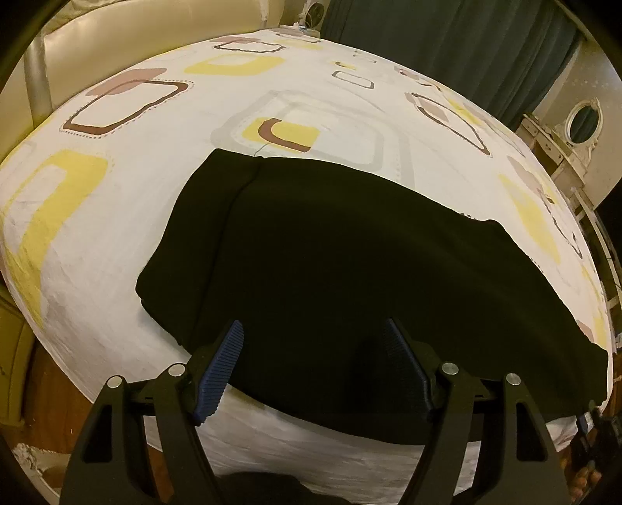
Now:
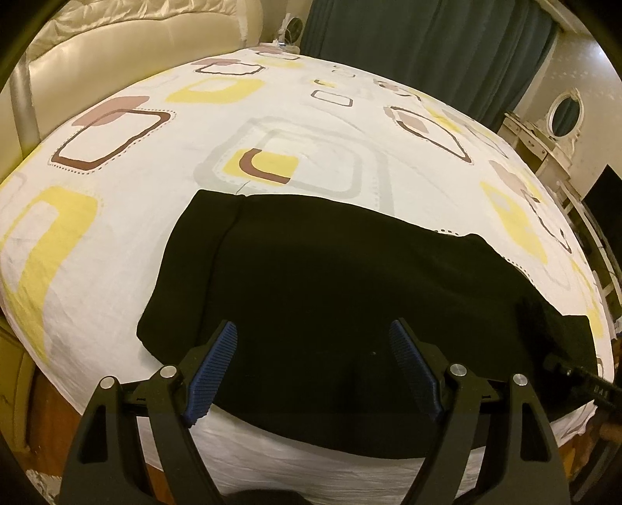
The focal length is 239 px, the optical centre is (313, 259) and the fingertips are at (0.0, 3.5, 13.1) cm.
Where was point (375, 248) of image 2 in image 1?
[400, 217]
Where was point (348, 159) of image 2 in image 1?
[370, 136]
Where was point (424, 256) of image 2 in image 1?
[446, 232]
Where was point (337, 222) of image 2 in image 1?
[358, 189]
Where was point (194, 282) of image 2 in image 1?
[205, 235]
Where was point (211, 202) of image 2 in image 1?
[227, 160]
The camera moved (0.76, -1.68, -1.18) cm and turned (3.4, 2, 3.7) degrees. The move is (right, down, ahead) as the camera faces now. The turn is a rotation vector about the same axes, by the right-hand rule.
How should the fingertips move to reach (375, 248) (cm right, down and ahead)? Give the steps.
In image 1: (400, 217)
Lens distortion: too large to triangulate
Depth by eye ~ 18.8 cm
Right of the camera = (x - centre x) * depth / focal length = (375 - 313) * 18.8 / 239 = 4.9 cm
Down from the camera = (y - centre y) * depth / focal length = (248 - 259) * 18.8 / 239 = -0.9 cm
From the fingertips = (right, down, depth) - fingertips = (4.9, -0.9, 18.8) - (0.0, 3.5, 13.1) = (4.9, -4.4, 5.7) cm
If I closed now, would that point be between the fingertips? no
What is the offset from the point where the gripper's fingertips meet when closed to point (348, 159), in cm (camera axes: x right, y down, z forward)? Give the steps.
In image 1: (370, 136)
Lens distortion: too large to triangulate
Depth by eye ~ 32.1 cm
Right of the camera ~ 5.0 cm
Down from the camera ~ -14.3 cm
From the fingertips = (right, down, depth) - fingertips = (5.0, -14.3, 32.1) - (0.0, 3.5, 13.1) = (5.0, -17.8, 19.0) cm
If I closed now, would that point be between the fingertips? no
